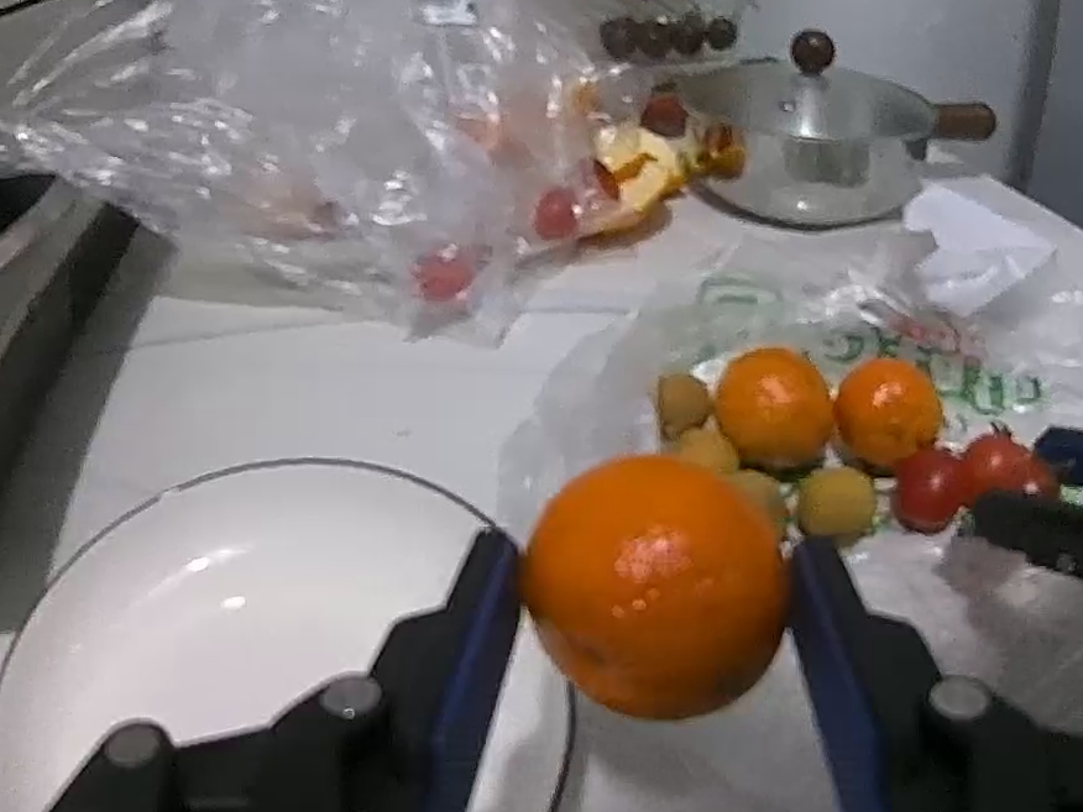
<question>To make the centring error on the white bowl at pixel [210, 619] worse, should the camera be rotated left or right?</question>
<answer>Right.</answer>
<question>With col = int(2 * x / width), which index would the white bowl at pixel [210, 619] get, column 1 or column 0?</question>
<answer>Column 0.</answer>
